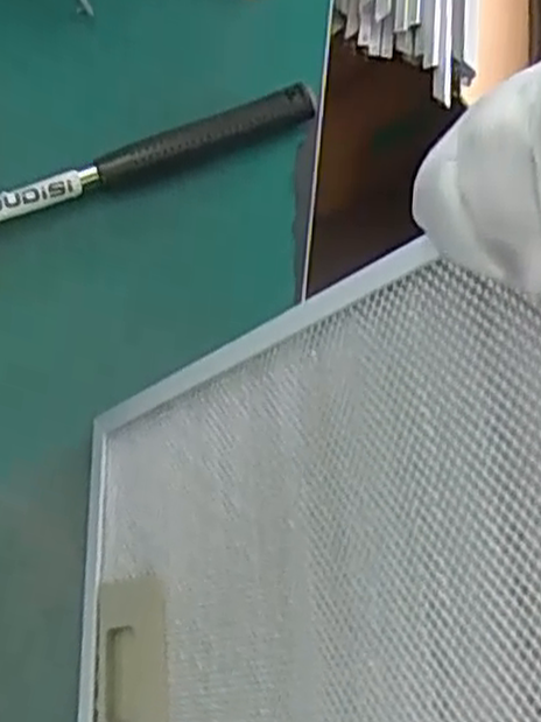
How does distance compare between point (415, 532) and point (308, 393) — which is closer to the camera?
point (415, 532)

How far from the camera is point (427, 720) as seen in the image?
0.896 feet

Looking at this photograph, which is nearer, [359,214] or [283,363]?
[283,363]

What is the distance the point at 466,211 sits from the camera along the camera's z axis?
0.26 m

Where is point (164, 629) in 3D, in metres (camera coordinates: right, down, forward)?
(-0.047, 0.120, 0.382)

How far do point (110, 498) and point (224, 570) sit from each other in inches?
3.72

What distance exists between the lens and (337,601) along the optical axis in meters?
0.31

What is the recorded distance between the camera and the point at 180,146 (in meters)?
0.51

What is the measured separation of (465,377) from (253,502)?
110 millimetres

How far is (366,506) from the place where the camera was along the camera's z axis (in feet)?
1.01

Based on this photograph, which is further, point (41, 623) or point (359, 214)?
point (359, 214)

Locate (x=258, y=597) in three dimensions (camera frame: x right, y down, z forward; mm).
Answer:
(-5, 93, 340)

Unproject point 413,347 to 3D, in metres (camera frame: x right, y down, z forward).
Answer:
(0.048, -0.004, 0.302)

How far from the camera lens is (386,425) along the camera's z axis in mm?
307

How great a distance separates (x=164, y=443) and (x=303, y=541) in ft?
0.34

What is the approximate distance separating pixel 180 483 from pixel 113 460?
0.187 ft

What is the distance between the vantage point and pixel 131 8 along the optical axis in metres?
0.59

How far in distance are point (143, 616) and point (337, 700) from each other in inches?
4.85

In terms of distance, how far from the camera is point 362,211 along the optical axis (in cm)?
119.3

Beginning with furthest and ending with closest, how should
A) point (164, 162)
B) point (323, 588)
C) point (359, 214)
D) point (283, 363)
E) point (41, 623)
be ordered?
1. point (359, 214)
2. point (164, 162)
3. point (41, 623)
4. point (283, 363)
5. point (323, 588)

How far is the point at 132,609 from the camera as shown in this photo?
0.40 m

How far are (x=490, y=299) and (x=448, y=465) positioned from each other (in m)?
0.05

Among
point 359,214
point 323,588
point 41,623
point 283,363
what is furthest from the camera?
point 359,214
